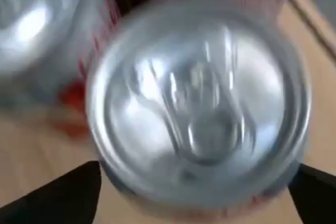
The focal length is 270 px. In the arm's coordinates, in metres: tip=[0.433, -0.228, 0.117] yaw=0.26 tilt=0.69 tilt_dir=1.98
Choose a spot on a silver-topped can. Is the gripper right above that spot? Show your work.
Silver-topped can: pixel (197, 109)
Spot straight below the gripper: (201, 172)
Gap right in the picture: about 0.000 m
Gap up in the picture: about 0.010 m
Picture right, in the arm's axes = (cos(yaw), sin(yaw)) = (cos(0.26), sin(0.26)) = (0.966, 0.257)
Picture up, in the arm's axes = (-sin(yaw), cos(yaw)) = (-0.257, 0.966)
Move = gap right * picture right + gap up * picture up = 0.000 * (0.966, 0.257) + 0.010 * (-0.257, 0.966) = (-0.003, 0.010) m
Target = tip + move = (0.433, -0.228) + (-0.003, 0.010) = (0.430, -0.218) m
Distance to move = sqrt((-0.003)^2 + 0.010^2) = 0.010 m
Lined up (within 0.02 m)? 0.010 < 0.02, so yes
